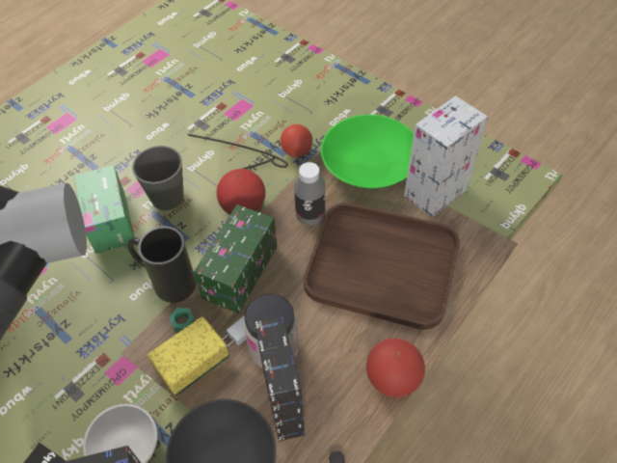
The actual distance between the cup at 159,170 and the surface at 260,198 is close to 0.19 metres.
Between the bowl at 121,431 and the cup at 159,170, the more distant from the lens is the cup.
As for the surface at 494,2 and the sponge at 189,355, the farther away is the surface at 494,2.
Of the surface at 208,138 and the surface at 161,238, the one with the larger depth is the surface at 208,138.
The surface at 336,260 appears at a camera distance of 1.00 metres.
The z-distance from the camera to the surface at 260,198 is 1.02 metres.
